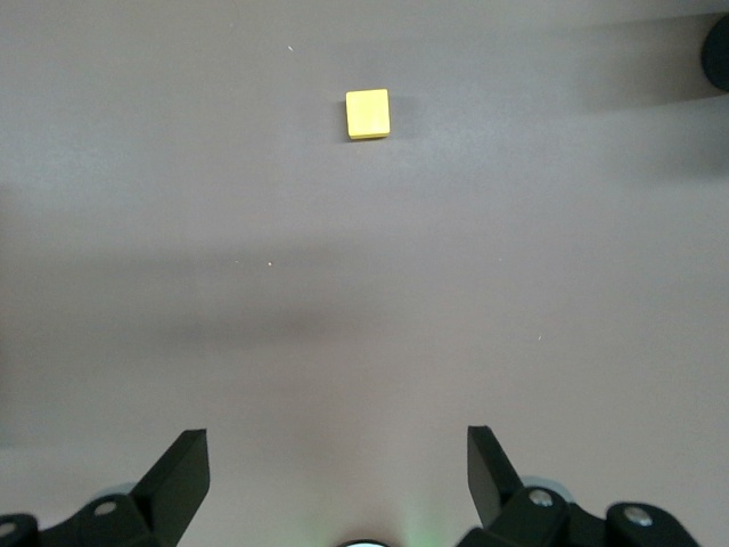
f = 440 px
jaw alignment to the yellow block seen at (368, 107) (mm) ... right by 16, then up by 214
the yellow block seen at (368, 107) offset from fingertips along pointing direction (mm) ... 379
